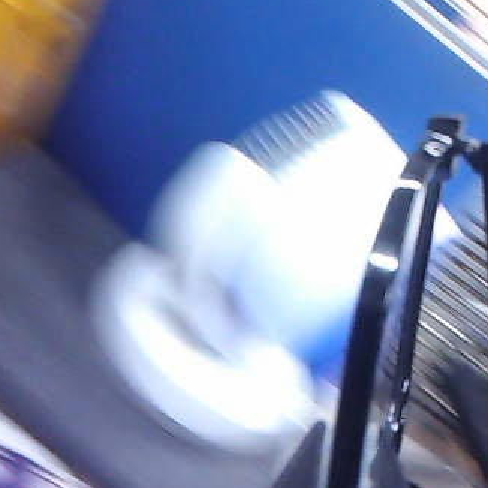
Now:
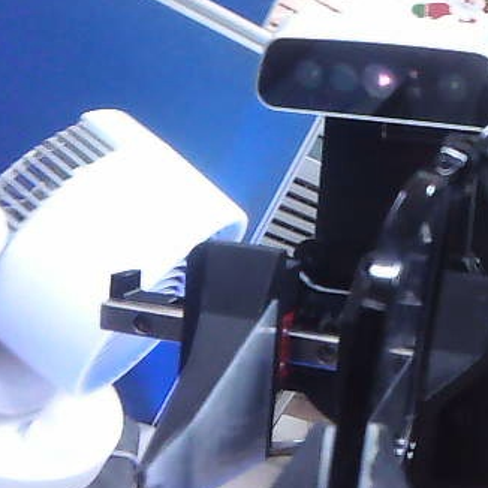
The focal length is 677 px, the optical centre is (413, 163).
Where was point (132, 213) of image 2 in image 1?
[355, 191]
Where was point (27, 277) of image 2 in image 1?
[259, 226]
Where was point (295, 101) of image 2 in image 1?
moved
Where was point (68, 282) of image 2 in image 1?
[291, 238]
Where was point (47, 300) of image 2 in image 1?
[270, 250]
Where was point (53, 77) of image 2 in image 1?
[297, 56]
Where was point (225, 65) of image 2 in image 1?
[444, 74]
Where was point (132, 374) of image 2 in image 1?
hidden
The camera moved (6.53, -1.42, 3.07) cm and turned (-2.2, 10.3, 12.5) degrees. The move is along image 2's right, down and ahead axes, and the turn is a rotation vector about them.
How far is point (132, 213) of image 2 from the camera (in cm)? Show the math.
Match in image 1: (355, 191)
Lens distortion: small
Without the rotation = (355, 191) rotated by (2.2, -10.3, -12.5) degrees = (235, 191)
Parallax in x = 235 - 132 = 103 px
Pixels from centre = 235 - 413 = -178 px
Depth = (focal length * move right - pixels from centre * move ahead) / parallax = (677 * 6.53 - (-178) * 3.07) / 103 = (4420.81 - (-546.46)) / 103 = 4967.27 / 103 = 48.2 cm
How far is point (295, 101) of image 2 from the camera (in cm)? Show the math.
Match in image 1: it moved, so can't triangulate
Depth ~ 19.3 cm
